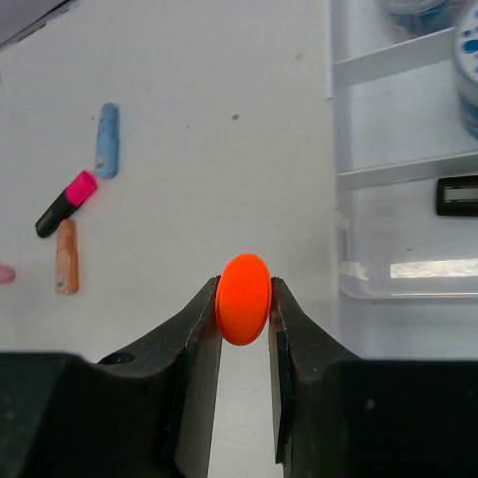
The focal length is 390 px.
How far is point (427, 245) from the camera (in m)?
0.252
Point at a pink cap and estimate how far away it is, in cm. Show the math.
Location: (83, 186)
Endpoints: (68, 200), (93, 176)
Span in pixels = √((93 − 68)² + (200 − 176)²) = 35 px
True span ≈ 3.9 cm
Depth = focal length × true span / span in pixels = 390 × 3.9 / 35 = 43.5 cm
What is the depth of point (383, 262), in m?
0.265
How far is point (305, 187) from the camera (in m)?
0.307
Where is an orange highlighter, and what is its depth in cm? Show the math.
Location: (68, 281)
Endpoints: (67, 219), (67, 294)
Span in pixels = 294 − 219 = 75 px
True span ≈ 8.5 cm
Depth = focal length × true span / span in pixels = 390 × 8.5 / 75 = 44.2 cm
